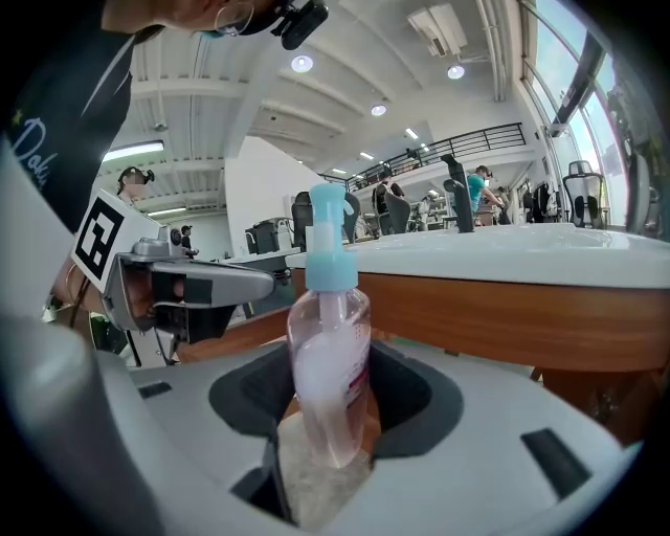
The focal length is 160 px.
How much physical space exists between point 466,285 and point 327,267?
0.385 feet

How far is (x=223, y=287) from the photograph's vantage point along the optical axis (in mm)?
117

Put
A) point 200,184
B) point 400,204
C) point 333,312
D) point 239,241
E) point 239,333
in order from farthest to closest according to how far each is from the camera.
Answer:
1. point 200,184
2. point 239,241
3. point 400,204
4. point 239,333
5. point 333,312

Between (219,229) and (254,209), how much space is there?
2854mm

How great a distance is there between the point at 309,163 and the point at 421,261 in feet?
33.462

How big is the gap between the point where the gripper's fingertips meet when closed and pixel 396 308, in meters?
0.096

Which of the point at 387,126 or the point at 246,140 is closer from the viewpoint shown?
the point at 246,140

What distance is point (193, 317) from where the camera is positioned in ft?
0.439

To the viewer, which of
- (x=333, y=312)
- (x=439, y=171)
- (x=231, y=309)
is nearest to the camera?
(x=333, y=312)

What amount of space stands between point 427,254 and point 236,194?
11.019ft

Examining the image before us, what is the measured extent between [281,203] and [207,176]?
1.969 meters

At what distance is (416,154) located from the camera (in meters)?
5.076

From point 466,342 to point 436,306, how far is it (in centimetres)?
4.6

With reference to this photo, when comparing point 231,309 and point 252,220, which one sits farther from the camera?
point 252,220

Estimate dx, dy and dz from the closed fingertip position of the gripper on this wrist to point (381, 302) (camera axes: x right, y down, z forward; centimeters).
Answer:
(6.3, -1.0, 7.1)

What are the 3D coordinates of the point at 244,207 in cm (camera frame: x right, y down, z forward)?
(-172.8, -112.1, 273.9)

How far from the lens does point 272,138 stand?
577.2cm

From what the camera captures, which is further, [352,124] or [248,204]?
[352,124]

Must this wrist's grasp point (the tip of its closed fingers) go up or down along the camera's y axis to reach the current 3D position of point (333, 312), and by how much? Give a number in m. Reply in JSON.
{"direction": "up", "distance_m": 0.030}

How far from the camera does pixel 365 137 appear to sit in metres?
5.866

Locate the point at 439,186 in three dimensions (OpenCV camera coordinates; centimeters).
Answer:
(444.9, -330.4, 551.0)

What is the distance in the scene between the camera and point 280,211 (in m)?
3.562

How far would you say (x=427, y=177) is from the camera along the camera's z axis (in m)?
4.721

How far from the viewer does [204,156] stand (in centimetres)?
214.6

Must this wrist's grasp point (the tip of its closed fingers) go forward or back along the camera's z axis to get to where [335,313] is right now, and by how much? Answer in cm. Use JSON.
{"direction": "back", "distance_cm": 3.1}

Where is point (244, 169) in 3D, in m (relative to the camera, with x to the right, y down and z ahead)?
(-1.824, -1.979, 2.696)

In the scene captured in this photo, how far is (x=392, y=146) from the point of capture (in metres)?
5.840
